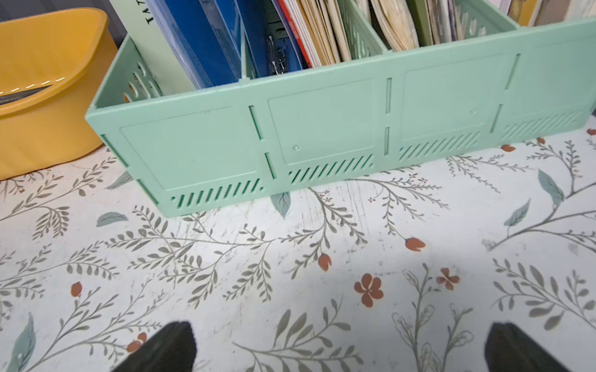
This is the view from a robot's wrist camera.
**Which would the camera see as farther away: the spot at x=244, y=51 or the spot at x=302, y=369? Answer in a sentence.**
It would be the spot at x=244, y=51.

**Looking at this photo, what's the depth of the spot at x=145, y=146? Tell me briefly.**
20.5 cm, roughly.

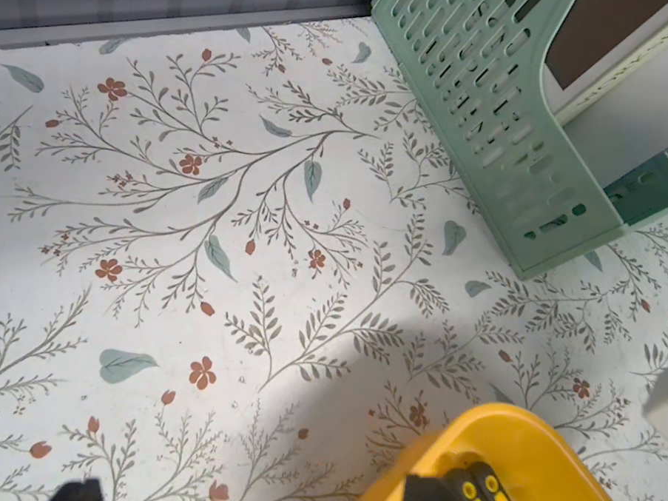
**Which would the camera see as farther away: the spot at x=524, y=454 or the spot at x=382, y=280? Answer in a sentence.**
It would be the spot at x=382, y=280.

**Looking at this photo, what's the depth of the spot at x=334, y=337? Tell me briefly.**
32.9 cm, roughly.

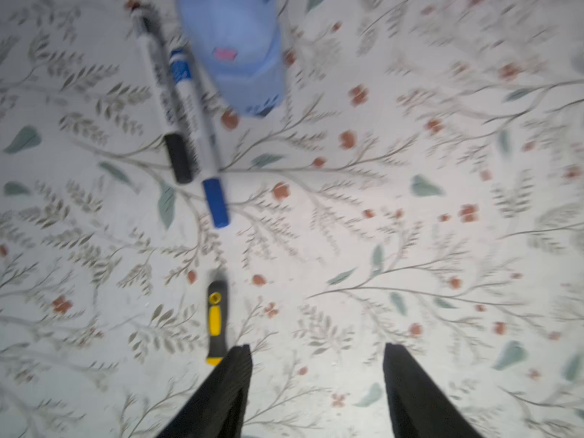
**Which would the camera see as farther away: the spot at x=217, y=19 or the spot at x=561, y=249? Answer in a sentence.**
It would be the spot at x=561, y=249.

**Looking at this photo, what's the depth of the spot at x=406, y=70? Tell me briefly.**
21.6 cm, roughly.

